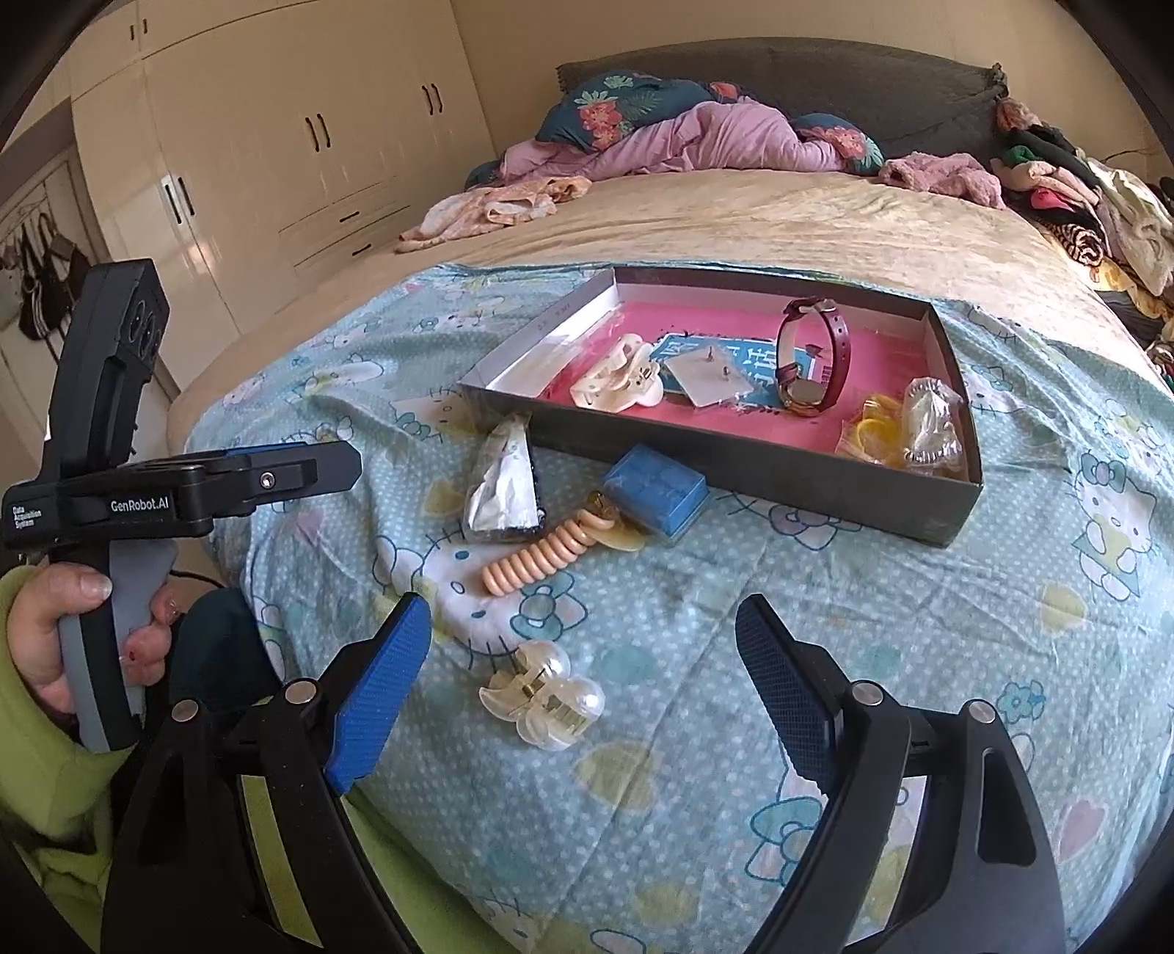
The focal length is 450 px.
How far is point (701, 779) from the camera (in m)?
0.134
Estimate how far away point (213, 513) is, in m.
0.095
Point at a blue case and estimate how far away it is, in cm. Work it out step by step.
Position in the image: (658, 492)
Endpoints: (612, 468), (697, 514)
Size in the image = √((697 - 612)² + (514 - 468)²) = 97 px
Physical size ≈ 4.6 cm
Distance from the camera = focal length × physical size / size in the image = 450 × 4.6 / 97 = 21.3 cm
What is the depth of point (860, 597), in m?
0.167
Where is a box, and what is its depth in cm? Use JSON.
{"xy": [752, 448], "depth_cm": 19.1}
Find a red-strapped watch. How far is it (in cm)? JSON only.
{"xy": [800, 395], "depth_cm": 24.9}
